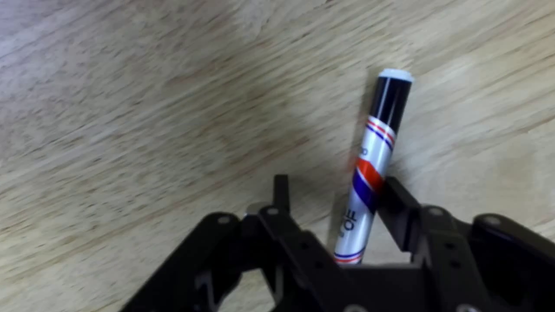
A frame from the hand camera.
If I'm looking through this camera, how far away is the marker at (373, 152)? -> 156 millimetres
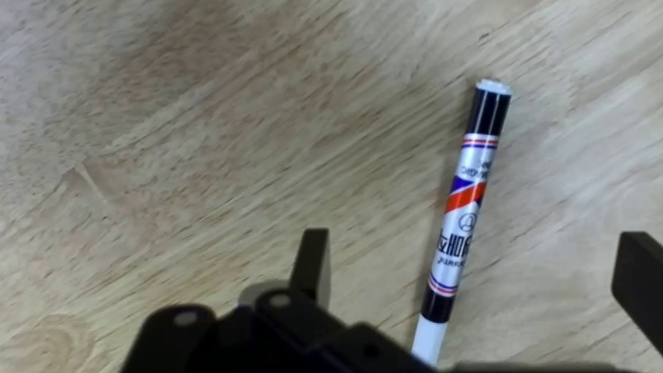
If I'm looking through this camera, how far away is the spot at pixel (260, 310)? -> 113 millimetres
